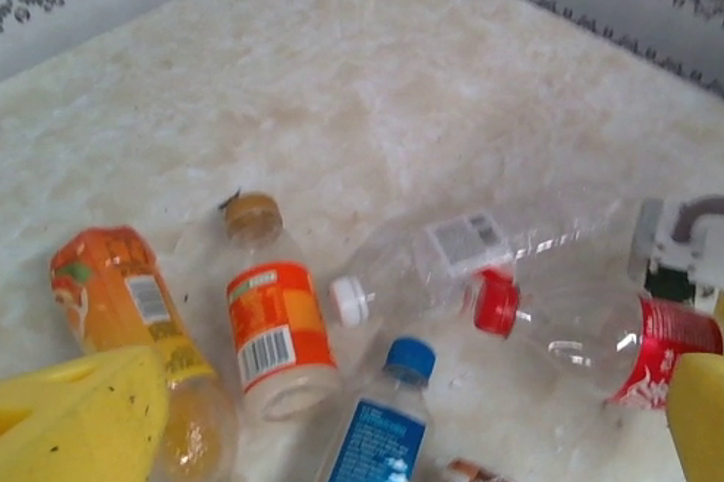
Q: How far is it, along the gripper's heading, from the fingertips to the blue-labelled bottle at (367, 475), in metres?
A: About 0.128 metres, forward only.
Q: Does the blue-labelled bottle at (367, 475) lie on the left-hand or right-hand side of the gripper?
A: Left!
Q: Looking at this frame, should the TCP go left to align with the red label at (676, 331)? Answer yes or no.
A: No
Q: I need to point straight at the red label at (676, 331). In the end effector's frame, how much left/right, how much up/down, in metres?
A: The alignment correction needed for the red label at (676, 331) in the tool frame is 0.135 metres to the right and 0.136 metres down.
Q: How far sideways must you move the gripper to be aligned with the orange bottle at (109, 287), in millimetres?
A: Something like 186 millimetres to the left.
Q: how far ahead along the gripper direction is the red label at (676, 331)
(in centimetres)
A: That'd be 16.3 centimetres.
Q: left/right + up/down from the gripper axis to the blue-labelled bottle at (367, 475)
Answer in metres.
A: Shift 0.026 metres to the left and 0.202 metres down.
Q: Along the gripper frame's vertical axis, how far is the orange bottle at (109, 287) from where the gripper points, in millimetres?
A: In the end effector's frame, the vertical correction needed to align with the orange bottle at (109, 287) is 144 millimetres down.
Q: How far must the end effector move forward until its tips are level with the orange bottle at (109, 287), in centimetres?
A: 20.8 centimetres.
